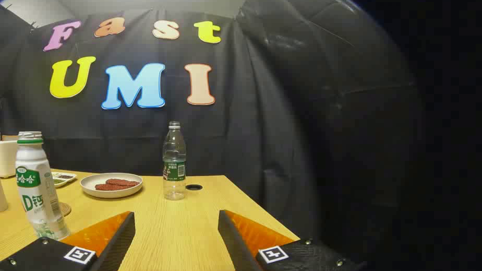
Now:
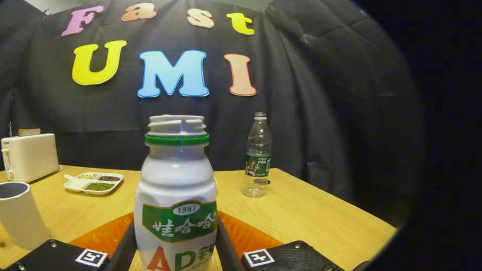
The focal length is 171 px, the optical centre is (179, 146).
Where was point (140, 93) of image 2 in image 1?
[103, 105]
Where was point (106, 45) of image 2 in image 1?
[78, 61]
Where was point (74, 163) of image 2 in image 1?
[50, 166]
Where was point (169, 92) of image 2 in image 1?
[128, 104]
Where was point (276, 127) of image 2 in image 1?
[235, 134]
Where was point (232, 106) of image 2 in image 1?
[188, 116]
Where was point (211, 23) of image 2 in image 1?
[176, 34]
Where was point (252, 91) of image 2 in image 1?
[210, 99]
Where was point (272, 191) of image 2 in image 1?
[194, 195]
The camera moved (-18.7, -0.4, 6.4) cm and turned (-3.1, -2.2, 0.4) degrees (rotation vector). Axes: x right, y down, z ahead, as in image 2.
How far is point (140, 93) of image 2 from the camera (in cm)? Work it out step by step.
Same point in image 1: (103, 105)
Lens distortion: too large to triangulate
Depth ≈ 76.5 cm
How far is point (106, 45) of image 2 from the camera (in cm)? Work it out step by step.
Same point in image 1: (78, 61)
Lens distortion: too large to triangulate
Depth ≈ 73.6 cm
